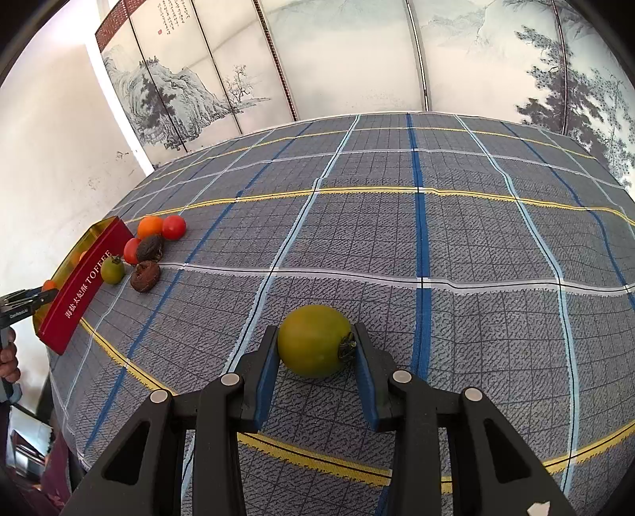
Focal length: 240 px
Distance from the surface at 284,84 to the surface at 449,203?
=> 0.863 metres
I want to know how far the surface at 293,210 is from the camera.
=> 0.233 metres
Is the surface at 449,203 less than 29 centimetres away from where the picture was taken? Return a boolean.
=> True
